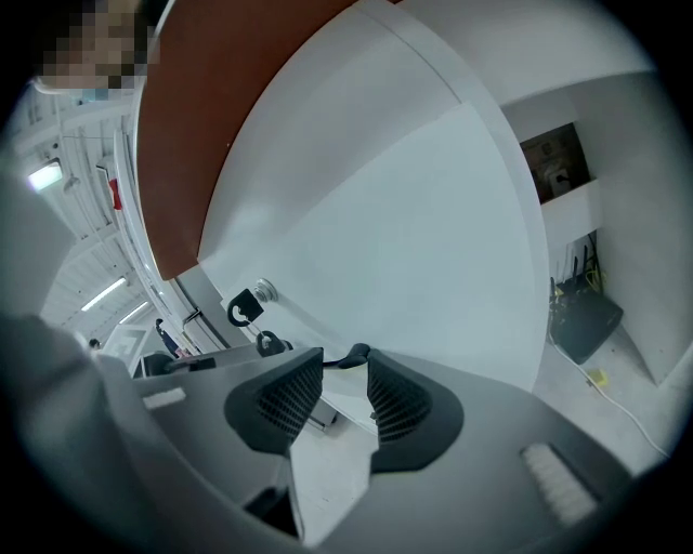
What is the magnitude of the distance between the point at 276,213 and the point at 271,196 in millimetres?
11

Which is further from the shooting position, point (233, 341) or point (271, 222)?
point (233, 341)

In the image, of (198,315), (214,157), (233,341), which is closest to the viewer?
(214,157)

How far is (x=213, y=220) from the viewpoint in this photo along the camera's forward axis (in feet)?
0.414

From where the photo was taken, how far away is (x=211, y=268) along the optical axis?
0.591 ft

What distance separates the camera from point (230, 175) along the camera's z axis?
0.304 ft

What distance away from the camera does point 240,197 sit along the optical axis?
0.098 metres

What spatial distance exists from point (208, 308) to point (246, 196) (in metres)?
0.461

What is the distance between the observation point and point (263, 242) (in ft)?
0.360

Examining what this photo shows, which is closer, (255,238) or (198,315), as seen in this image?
(255,238)

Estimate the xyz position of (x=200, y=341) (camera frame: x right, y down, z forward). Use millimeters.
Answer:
(-395, 190, 333)

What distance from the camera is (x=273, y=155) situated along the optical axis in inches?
2.91

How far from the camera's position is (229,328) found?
40.7 centimetres

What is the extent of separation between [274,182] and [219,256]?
12.8 centimetres

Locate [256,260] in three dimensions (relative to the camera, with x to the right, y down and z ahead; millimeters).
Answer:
(-75, -9, 124)

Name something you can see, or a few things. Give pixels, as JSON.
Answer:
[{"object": "black box", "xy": [585, 319]}]

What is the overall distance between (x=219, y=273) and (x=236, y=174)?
5.37 inches

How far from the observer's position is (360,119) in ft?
0.228
